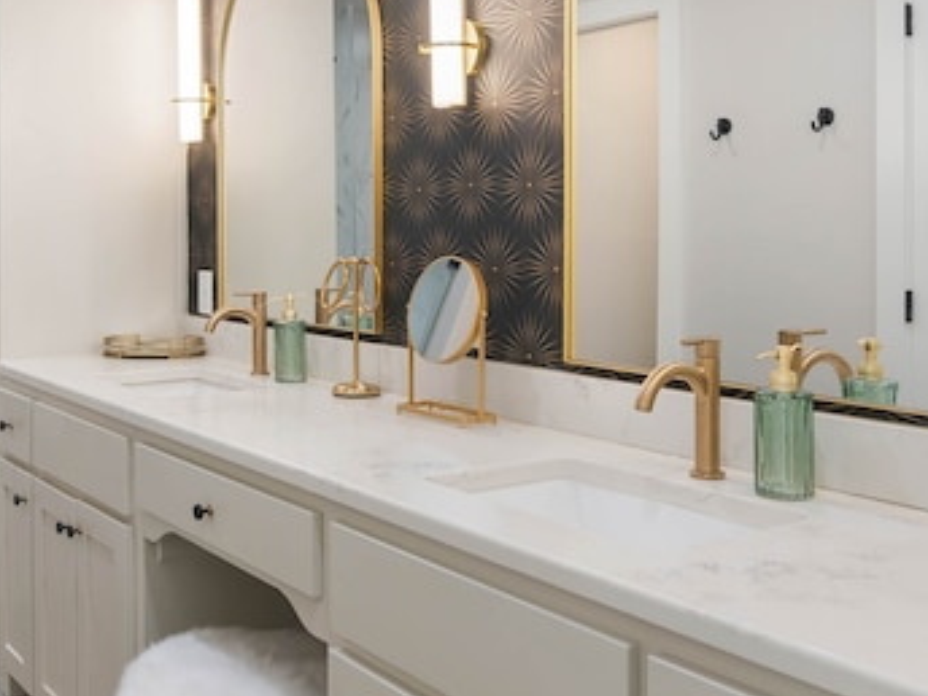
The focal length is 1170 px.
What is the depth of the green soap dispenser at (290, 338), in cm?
263.5
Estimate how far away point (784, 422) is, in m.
1.523
